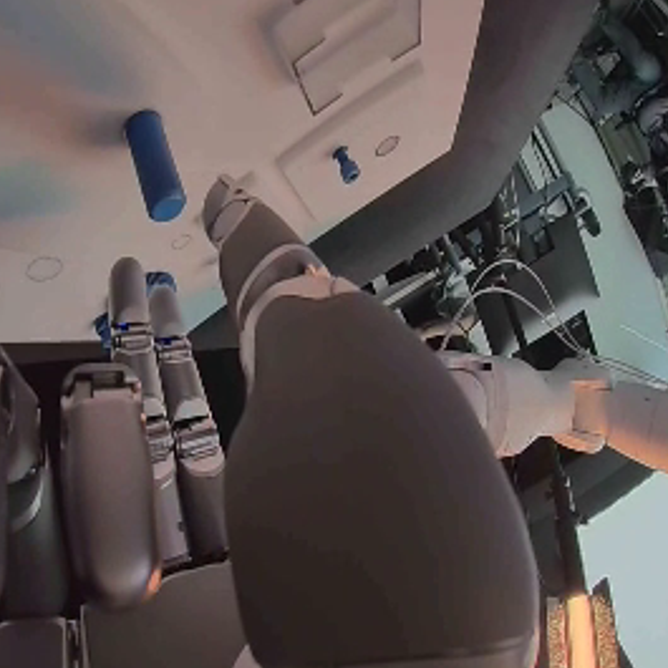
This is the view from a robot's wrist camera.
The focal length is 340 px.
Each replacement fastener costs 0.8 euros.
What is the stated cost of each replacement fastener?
Each replacement fastener costs 0.8 euros.
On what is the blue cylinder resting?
The pale surface
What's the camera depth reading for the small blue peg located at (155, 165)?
4.4 in
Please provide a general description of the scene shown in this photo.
A dark robotic hand with jointed fingers fills the foreground, reaching towards a pale surface that holds several blue objects. Cables, a pale robotic limb and assorted equipment are visible in the background on the right.
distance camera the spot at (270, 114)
7.0 in
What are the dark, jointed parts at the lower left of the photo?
Robotic fingers
